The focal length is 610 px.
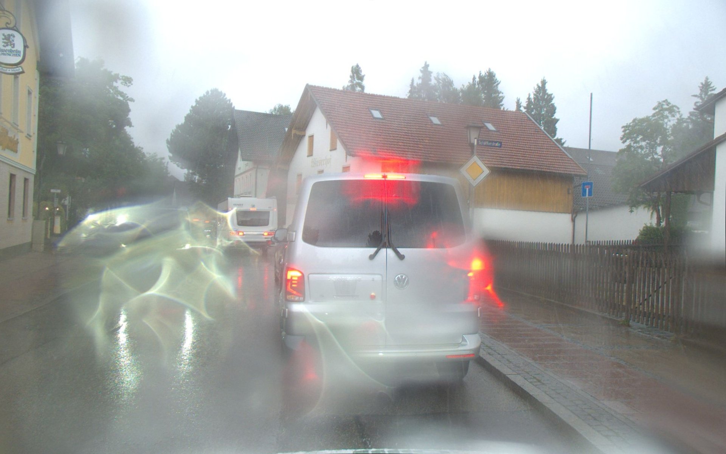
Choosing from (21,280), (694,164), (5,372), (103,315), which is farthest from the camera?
(694,164)

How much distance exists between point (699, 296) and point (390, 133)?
27.8 meters

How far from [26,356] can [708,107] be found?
25.9 metres

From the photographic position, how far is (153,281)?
15841mm

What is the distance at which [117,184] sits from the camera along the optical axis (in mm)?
48401

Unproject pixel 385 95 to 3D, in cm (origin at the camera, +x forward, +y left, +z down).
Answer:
(3875, -105, -770)

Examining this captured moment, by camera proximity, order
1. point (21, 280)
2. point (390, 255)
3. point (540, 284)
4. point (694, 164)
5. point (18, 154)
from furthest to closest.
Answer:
1. point (694, 164)
2. point (18, 154)
3. point (21, 280)
4. point (540, 284)
5. point (390, 255)

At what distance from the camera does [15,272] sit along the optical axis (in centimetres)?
1586

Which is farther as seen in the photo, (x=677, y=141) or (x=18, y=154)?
(x=677, y=141)

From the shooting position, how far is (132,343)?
7.76 meters

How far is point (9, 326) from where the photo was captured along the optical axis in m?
9.10

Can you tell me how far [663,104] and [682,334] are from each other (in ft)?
73.5

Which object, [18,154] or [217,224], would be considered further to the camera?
[217,224]

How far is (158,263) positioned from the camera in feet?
52.2

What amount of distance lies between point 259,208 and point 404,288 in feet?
77.6

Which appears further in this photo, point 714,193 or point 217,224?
point 217,224

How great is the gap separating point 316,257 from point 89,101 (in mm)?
26837

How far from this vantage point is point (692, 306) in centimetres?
758

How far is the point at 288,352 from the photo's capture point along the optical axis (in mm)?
5368

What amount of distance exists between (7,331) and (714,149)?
21.2 m

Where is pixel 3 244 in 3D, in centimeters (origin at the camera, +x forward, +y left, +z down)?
(1802, 1077, 60)

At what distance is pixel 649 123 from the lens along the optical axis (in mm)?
27033

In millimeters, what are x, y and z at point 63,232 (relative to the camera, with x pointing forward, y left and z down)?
(40478, 20240, 610)
